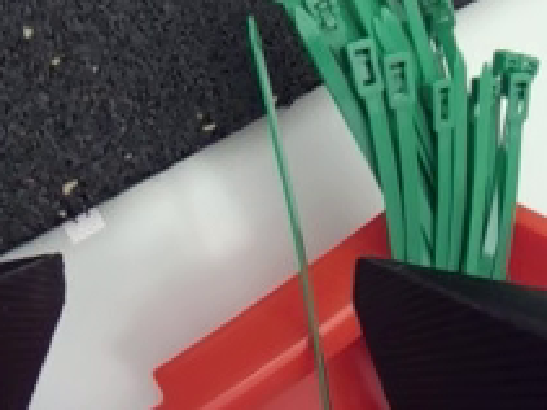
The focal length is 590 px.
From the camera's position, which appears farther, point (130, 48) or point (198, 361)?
point (130, 48)

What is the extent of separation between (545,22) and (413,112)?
18.5 centimetres

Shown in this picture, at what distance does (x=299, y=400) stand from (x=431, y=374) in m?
0.161

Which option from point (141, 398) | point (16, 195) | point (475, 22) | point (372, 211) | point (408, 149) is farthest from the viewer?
point (475, 22)

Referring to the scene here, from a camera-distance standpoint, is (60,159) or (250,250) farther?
(250,250)

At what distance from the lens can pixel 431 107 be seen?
0.159 m

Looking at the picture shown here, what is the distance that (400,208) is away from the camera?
16.6cm

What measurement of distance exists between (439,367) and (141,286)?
0.517 ft

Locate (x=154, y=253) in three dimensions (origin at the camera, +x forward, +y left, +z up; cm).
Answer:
(22.5, 4.6, -1.9)

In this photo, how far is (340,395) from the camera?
24.2 centimetres

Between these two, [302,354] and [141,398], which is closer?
[302,354]

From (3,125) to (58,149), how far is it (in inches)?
0.88

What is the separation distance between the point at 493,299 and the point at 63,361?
7.21 inches

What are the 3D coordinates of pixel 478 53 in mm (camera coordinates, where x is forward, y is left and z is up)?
(273, -103, 72)

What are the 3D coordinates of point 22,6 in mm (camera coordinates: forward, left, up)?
(200, 96, 74)

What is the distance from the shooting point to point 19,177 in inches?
7.88

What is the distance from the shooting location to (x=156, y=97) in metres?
0.216

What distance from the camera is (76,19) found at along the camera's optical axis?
20.7cm

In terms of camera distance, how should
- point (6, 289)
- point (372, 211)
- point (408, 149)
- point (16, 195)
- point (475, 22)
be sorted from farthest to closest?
point (475, 22)
point (372, 211)
point (16, 195)
point (408, 149)
point (6, 289)

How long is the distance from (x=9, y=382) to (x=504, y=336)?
7.3 centimetres

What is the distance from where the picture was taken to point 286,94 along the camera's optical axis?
0.757ft

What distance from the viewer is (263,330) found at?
0.583 ft

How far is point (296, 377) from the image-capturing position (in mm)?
173
